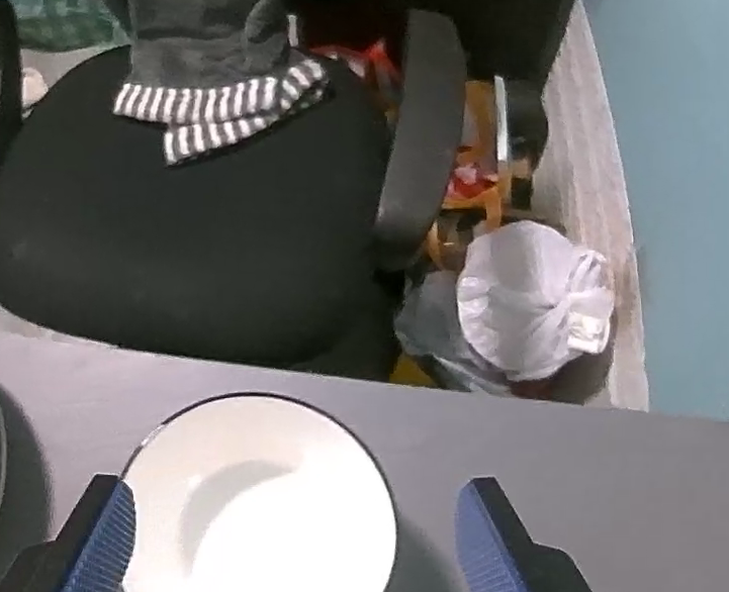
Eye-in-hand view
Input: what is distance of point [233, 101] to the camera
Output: It's roughly 669 millimetres from the lens.
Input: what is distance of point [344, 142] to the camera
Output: It's roughly 671 millimetres from the lens.
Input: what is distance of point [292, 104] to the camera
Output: It's roughly 672 millimetres from the lens.
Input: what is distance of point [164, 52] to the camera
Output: It's roughly 694 millimetres from the lens.
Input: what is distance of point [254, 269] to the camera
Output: It's roughly 609 millimetres from the lens.
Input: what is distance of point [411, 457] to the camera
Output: It's roughly 322 millimetres from the lens.
